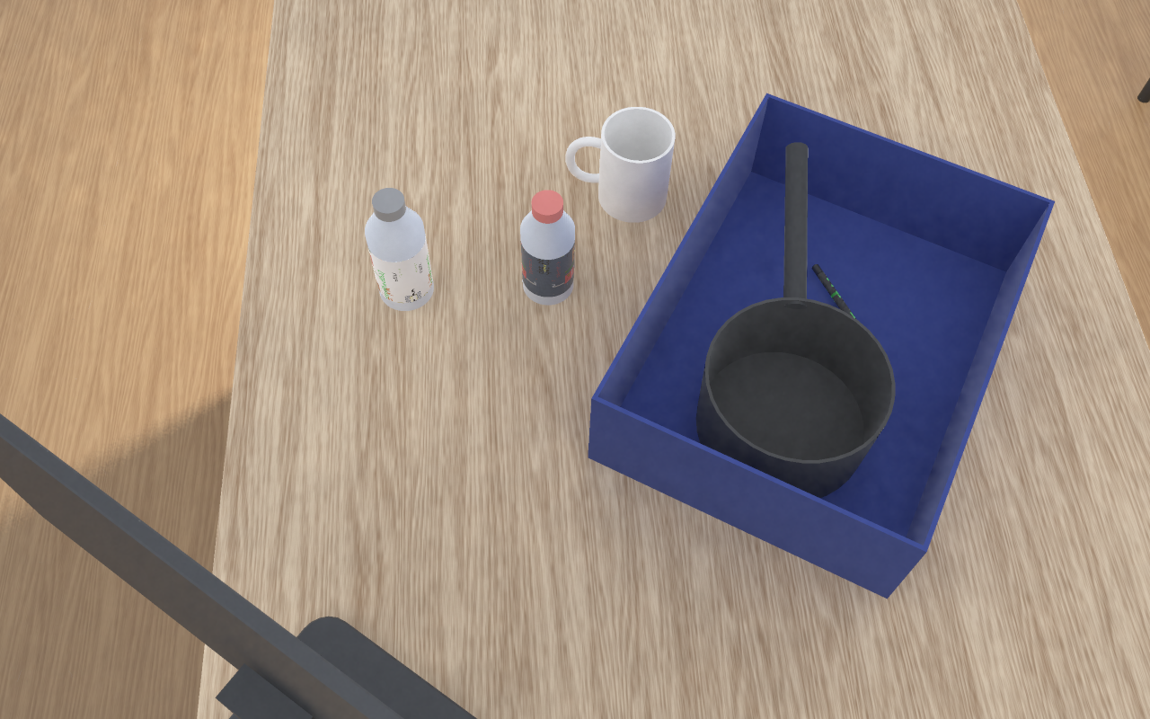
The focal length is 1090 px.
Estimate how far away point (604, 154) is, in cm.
111.8
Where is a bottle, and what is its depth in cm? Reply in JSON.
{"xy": [547, 250], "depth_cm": 104.3}
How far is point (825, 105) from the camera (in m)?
1.270
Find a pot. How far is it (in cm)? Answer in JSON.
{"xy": [795, 374], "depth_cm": 108.1}
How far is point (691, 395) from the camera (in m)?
1.072
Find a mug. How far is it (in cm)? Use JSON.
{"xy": [628, 179], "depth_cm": 111.9}
